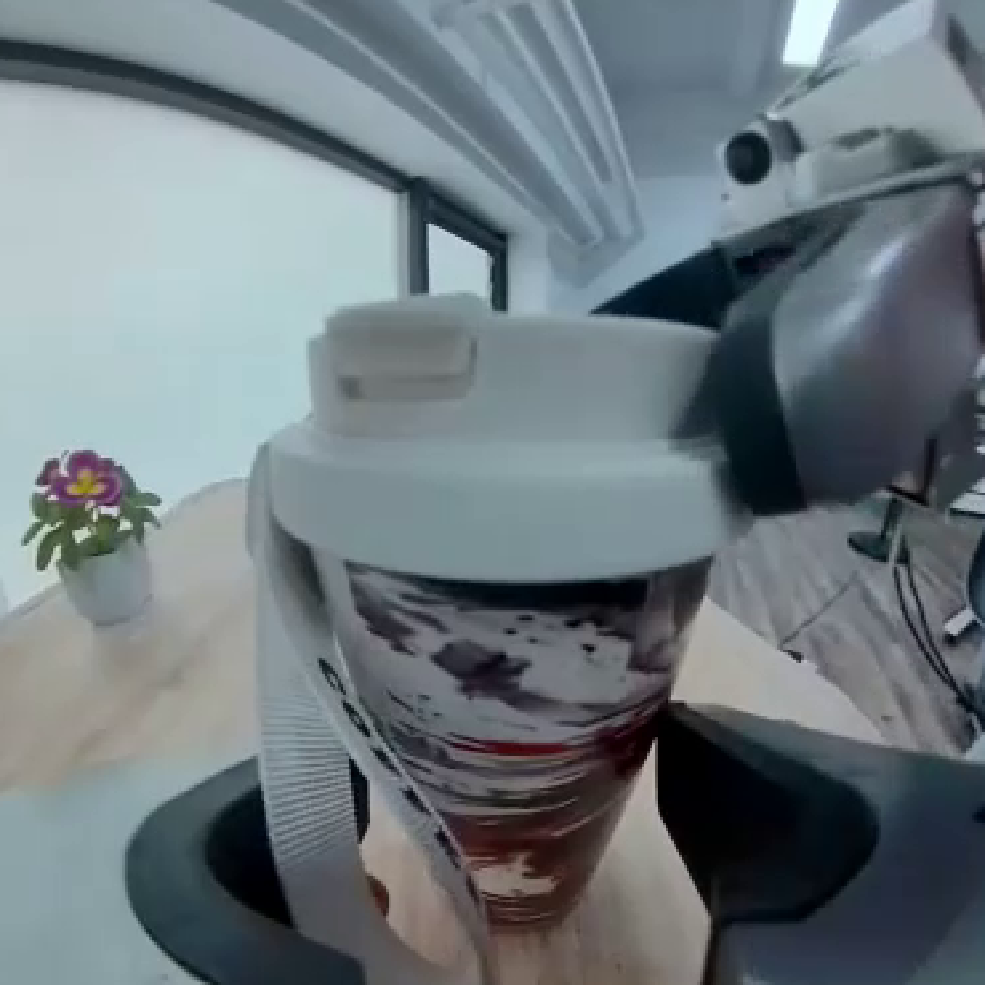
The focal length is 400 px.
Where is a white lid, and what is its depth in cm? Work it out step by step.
Pixel: (472, 421)
Edge pixels: (507, 315), (507, 581)
Apparent size = 581 - 315 = 266 px
Actual size ~ 3.3 cm
Depth = focal length * actual size / apparent size = 400 * 3.3 / 266 = 5.0 cm
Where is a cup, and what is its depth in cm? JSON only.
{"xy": [517, 696], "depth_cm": 6.2}
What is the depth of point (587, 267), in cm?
287.6
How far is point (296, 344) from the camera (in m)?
1.145
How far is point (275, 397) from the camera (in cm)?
111.6
